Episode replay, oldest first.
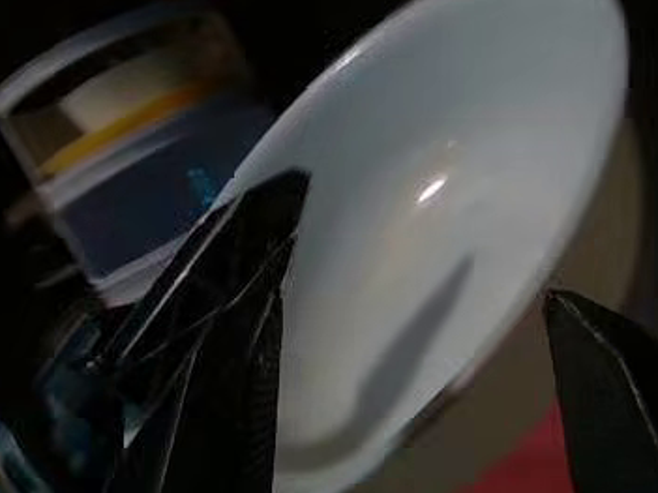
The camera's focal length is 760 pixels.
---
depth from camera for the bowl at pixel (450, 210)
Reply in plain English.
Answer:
The bowl at pixel (450, 210) appears at a camera distance of 23.8 centimeters.
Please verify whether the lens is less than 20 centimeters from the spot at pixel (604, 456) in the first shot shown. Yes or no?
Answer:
Yes
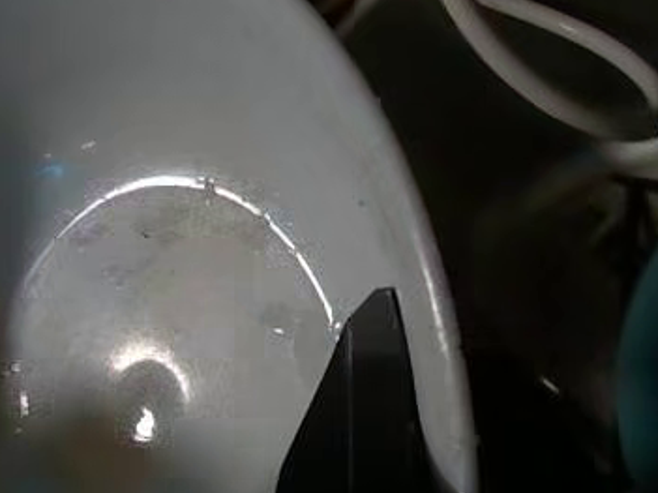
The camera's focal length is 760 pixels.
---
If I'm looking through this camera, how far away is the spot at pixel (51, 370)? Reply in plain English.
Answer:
In this image, the depth of the spot at pixel (51, 370) is roughly 15.2 centimeters.
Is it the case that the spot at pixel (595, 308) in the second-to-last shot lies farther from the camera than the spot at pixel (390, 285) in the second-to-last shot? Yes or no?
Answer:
No
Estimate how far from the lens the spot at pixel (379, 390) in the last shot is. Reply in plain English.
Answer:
Looking through the camera, the spot at pixel (379, 390) in the last shot is about 7.8 centimeters away.
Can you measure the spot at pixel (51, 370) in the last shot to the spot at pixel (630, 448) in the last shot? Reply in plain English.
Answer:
The distance of the spot at pixel (51, 370) in the last shot from the spot at pixel (630, 448) in the last shot is about 26.9 centimeters.
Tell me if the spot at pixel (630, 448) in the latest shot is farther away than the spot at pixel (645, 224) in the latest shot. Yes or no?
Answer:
No
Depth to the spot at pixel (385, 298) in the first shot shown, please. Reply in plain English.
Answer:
The spot at pixel (385, 298) in the first shot shown sits 24.0 centimeters from the camera.
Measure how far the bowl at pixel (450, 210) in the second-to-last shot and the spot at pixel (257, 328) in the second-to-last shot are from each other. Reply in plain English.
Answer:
Measured in 3D, the distance from the bowl at pixel (450, 210) in the second-to-last shot to the spot at pixel (257, 328) in the second-to-last shot is 15.3 centimeters.
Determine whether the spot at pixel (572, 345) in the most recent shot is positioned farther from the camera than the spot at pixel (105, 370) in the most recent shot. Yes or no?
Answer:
Yes
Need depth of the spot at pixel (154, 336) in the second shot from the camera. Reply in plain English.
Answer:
The depth of the spot at pixel (154, 336) in the second shot is 14.1 centimeters.
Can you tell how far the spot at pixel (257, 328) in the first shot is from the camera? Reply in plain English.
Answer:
The spot at pixel (257, 328) in the first shot is at a depth of 9.5 centimeters.
